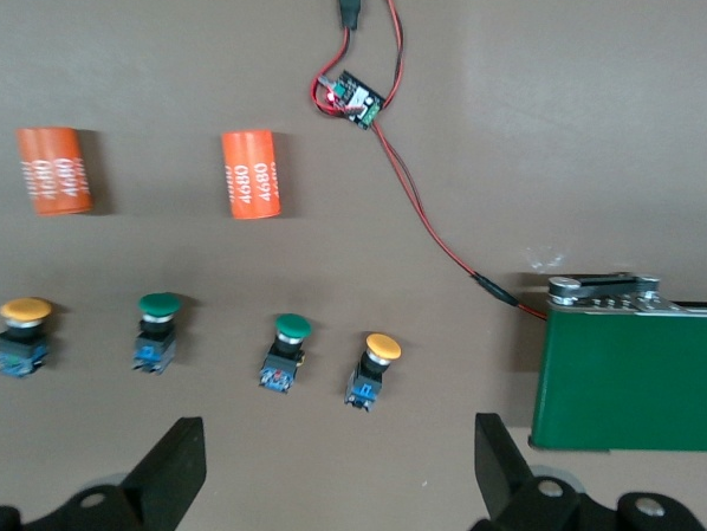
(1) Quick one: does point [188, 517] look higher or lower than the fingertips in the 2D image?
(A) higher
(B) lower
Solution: B
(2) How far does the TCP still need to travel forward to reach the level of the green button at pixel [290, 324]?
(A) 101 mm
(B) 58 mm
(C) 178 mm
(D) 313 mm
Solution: D
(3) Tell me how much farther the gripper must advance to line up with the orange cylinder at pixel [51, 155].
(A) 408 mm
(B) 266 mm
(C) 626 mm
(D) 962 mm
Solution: B
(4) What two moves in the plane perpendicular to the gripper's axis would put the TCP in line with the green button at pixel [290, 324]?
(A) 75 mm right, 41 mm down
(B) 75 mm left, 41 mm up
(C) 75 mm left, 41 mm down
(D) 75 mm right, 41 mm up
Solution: C
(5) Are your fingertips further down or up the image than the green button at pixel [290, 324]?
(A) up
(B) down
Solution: B
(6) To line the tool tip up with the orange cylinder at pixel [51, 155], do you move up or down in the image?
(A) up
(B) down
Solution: A
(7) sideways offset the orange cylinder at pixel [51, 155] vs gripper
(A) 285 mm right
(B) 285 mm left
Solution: B
